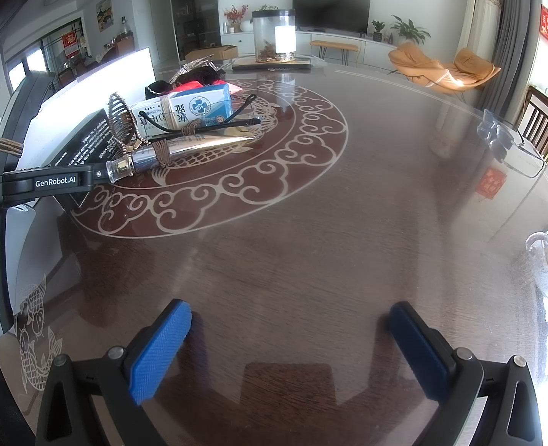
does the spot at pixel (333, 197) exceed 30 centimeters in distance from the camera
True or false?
false

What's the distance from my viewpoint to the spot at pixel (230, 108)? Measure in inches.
8.7 inches

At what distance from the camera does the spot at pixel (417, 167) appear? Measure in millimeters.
186 millimeters

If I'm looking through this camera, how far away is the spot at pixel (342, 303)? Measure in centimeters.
11.5 centimeters

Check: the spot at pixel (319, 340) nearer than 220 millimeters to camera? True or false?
true

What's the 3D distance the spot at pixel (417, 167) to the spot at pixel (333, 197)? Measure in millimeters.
101 millimeters

